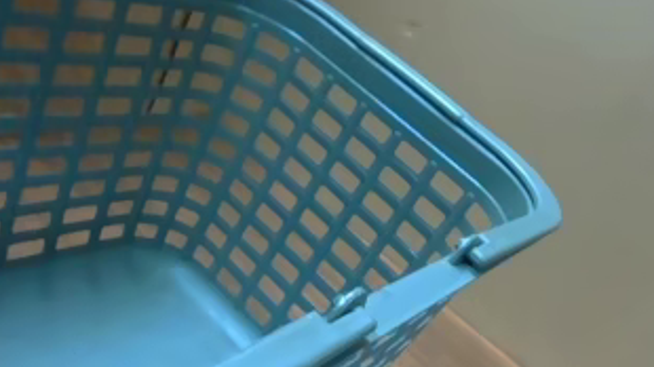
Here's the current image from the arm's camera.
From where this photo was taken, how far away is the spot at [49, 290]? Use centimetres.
50.7 cm.
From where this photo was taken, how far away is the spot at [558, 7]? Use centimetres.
67.6 cm.
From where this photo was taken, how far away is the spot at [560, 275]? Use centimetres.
72.7 cm.
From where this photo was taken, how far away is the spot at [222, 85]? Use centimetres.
54.3 cm.
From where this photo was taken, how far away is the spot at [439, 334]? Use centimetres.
75.0 cm.
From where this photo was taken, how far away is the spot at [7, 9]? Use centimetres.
38.8 cm.
